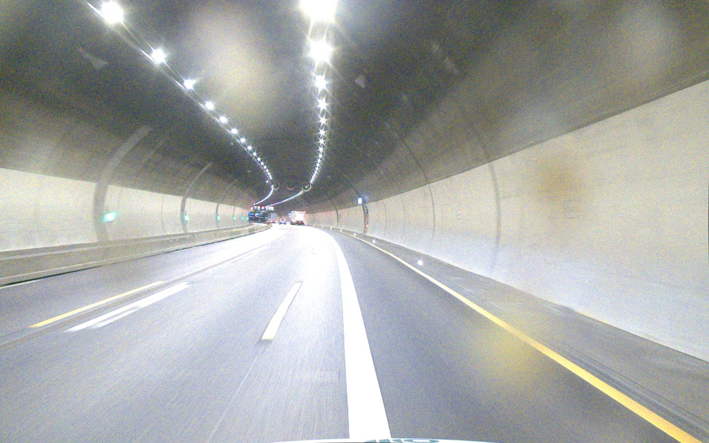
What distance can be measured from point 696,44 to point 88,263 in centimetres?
1559

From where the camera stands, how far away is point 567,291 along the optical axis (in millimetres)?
10780

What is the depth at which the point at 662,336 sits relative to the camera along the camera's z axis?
7607 millimetres

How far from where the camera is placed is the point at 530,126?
12.2m

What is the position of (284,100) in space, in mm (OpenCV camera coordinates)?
(-4386, -6446, 34490)

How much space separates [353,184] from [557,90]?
165ft

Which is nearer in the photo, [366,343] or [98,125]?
[366,343]

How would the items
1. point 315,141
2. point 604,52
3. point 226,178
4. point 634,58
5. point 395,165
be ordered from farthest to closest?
1. point 226,178
2. point 315,141
3. point 395,165
4. point 604,52
5. point 634,58

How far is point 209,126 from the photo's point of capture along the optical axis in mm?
39350

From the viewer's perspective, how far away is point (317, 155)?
59.6 m

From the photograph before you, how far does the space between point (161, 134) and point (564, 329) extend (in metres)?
30.6

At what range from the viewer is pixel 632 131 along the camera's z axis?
27.9ft

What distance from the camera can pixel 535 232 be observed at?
1311cm

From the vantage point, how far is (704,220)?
7153 mm

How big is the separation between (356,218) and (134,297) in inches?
2467

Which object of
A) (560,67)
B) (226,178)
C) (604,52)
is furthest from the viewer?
(226,178)

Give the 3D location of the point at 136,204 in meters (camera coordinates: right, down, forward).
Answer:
(-14.37, -0.80, 38.21)

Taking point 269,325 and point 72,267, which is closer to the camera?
point 269,325

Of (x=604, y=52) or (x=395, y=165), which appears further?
(x=395, y=165)

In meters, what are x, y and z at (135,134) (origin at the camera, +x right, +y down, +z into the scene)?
(-11.84, -4.20, 31.36)

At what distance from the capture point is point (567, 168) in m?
11.1

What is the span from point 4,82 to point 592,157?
1791cm

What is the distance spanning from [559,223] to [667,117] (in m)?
4.31
